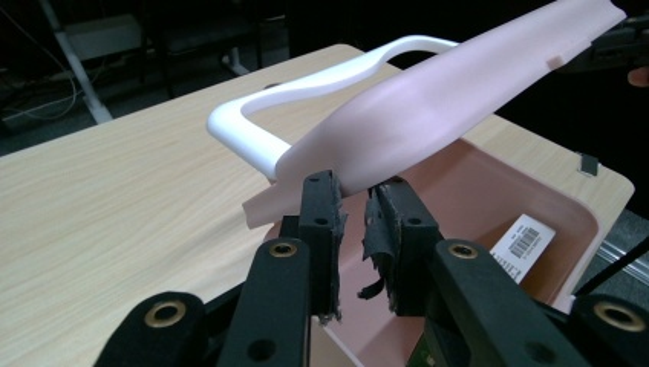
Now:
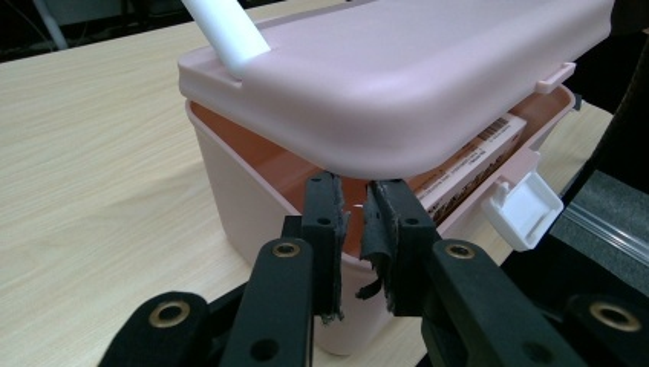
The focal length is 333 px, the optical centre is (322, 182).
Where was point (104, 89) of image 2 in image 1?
[149, 166]
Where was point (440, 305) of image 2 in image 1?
on the gripper
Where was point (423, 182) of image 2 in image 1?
hidden
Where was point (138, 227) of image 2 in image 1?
hidden
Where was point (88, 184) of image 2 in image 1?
[147, 275]
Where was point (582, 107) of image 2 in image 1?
[599, 172]
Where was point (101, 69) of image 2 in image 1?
[144, 143]
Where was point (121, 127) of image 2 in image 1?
[170, 210]
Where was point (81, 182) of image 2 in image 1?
[141, 274]
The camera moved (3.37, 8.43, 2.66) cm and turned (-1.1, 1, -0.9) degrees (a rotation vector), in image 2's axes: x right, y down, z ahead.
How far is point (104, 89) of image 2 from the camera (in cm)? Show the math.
In image 1: (149, 166)
Lens distortion: small
Corrected for the turn = (149, 166) rotated by (1.1, -1, 0.9) degrees = (142, 157)
Shift in y = 157 − 89 = 68 px
Pixels from centre = 157 − 182 = -25 px
Depth = (focal length × move down − pixels from centre × move ahead) ÷ shift = (333 × 8.43 − (-25) × 2.66) ÷ 68 = (2807.19 − (-66.5)) ÷ 68 = 2873.69 ÷ 68 = 42.3 cm
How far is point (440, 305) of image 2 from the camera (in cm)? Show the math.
In image 1: it moves with the camera, so can't triangulate
Depth by eye ≈ 7.1 cm
